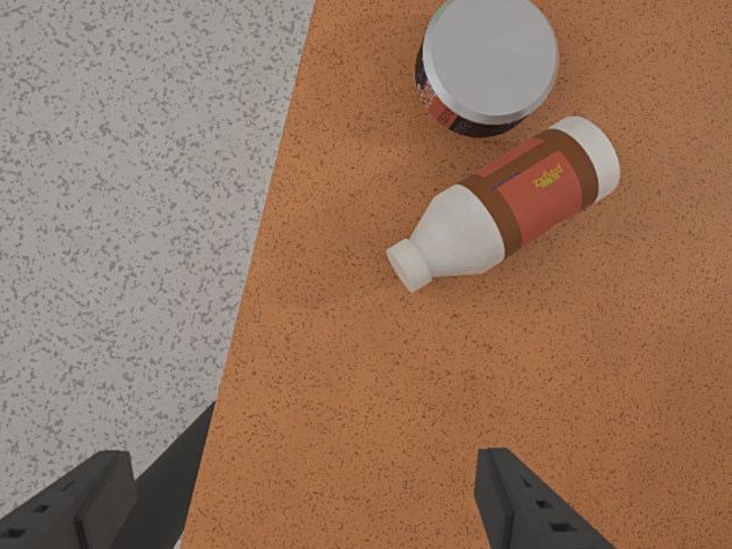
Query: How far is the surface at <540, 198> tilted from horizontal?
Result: 12 deg
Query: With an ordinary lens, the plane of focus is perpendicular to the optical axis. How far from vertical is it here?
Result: 85 deg
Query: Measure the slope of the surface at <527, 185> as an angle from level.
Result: 10 deg
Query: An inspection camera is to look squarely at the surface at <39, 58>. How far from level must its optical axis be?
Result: 90 deg
